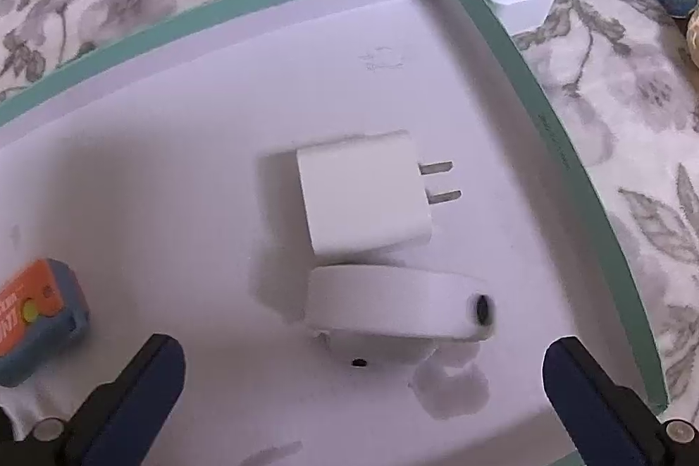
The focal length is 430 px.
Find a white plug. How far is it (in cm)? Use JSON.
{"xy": [366, 196], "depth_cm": 14.8}
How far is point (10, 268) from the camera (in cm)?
17.0
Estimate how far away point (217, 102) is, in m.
0.19
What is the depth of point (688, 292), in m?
0.16
